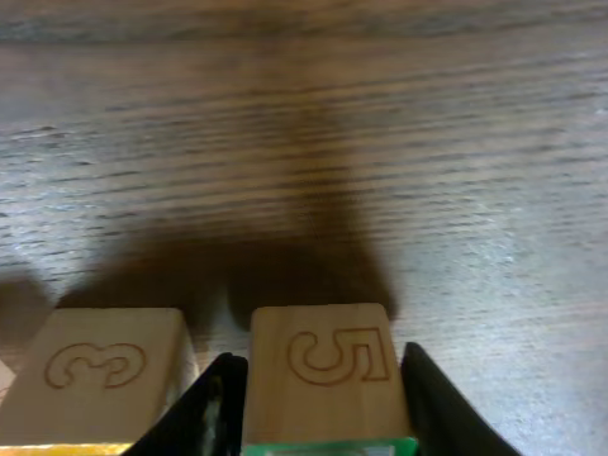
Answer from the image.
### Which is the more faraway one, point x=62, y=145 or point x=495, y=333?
point x=495, y=333

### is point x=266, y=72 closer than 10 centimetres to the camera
Yep.

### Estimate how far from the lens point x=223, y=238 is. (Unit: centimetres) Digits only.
8.2

